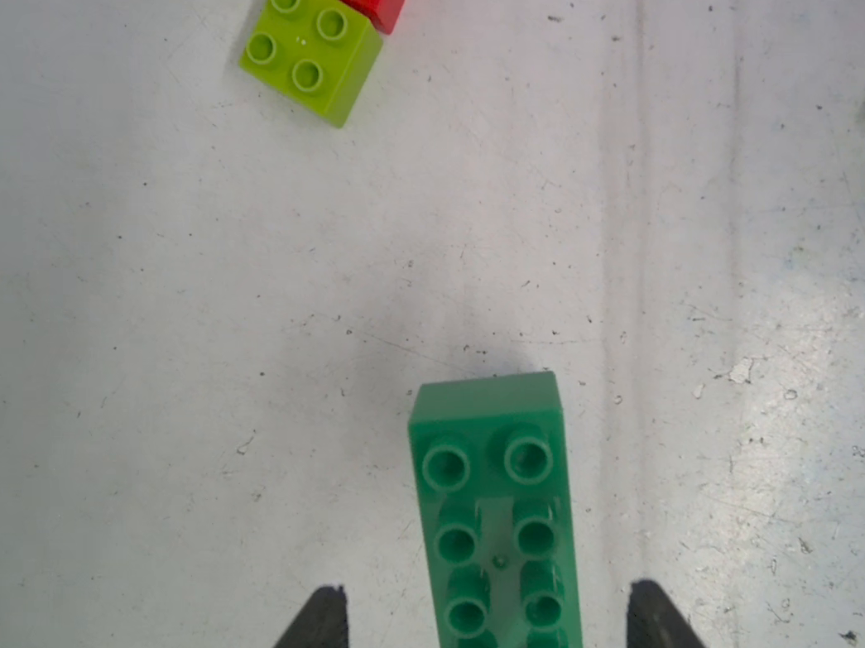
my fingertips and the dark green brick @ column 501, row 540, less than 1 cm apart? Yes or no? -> No.
